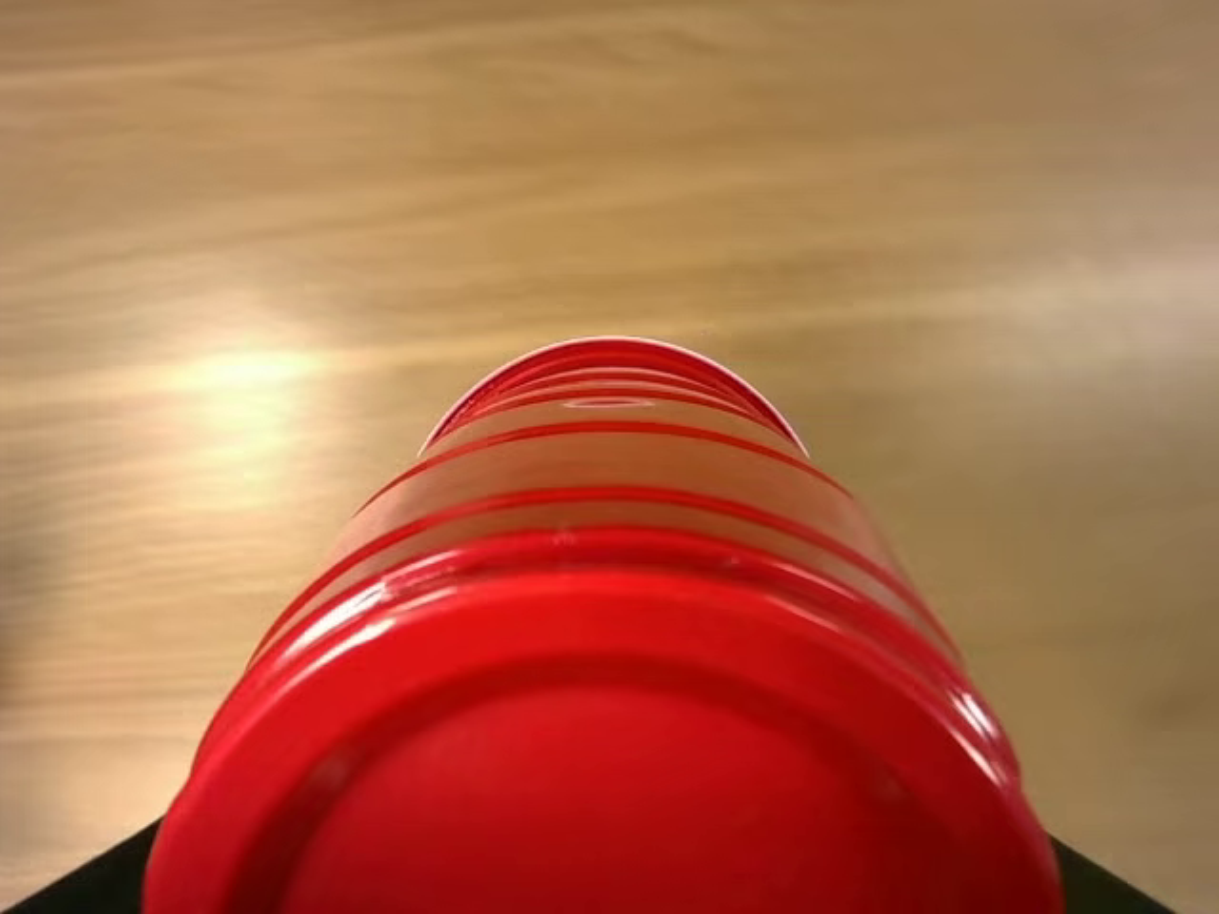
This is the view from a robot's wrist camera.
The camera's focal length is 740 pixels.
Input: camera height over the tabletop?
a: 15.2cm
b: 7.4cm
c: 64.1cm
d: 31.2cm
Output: d: 31.2cm
